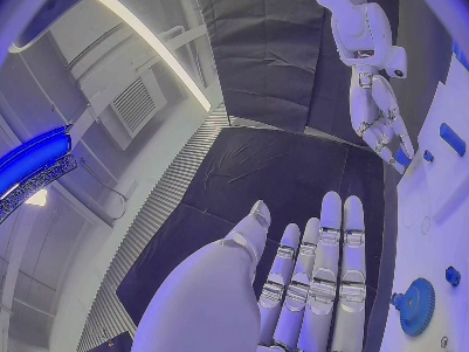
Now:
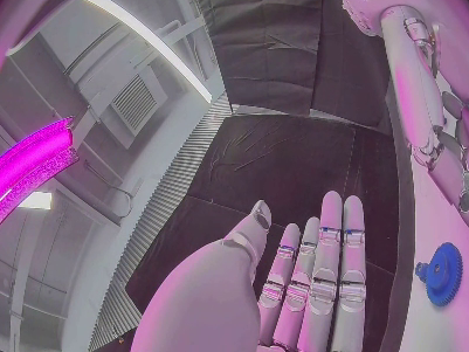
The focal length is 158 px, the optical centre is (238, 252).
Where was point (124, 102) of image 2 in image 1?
[123, 103]
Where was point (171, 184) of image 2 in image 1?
[166, 190]
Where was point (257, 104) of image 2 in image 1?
[254, 118]
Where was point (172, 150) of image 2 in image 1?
[168, 156]
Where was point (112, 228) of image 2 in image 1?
[105, 229]
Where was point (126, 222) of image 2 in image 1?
[119, 224]
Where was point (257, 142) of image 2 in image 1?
[253, 155]
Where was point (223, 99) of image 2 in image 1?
[222, 109]
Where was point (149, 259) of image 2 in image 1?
[140, 264]
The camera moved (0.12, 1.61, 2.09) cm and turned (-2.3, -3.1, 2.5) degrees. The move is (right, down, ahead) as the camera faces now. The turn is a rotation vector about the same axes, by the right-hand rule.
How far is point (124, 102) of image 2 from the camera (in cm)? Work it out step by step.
Match in image 1: (123, 103)
Lens distortion: too large to triangulate
Depth by eye ≈ 125.0 cm
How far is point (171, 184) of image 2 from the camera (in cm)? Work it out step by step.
Match in image 1: (166, 190)
Lens distortion: too large to triangulate
Depth by eye ≈ 128.0 cm
